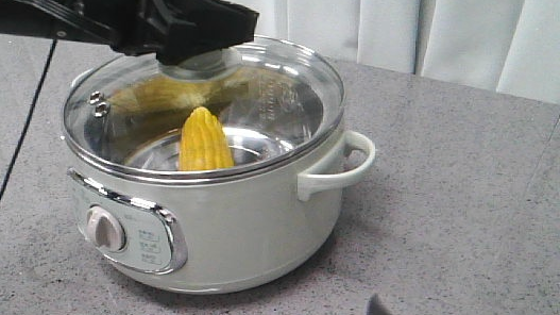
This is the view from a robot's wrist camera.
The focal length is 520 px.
The pot at (x=221, y=230) has a width of 0.239 metres.
From where the picture was taken, the knob at (x=105, y=233) is about 0.405 metres away.
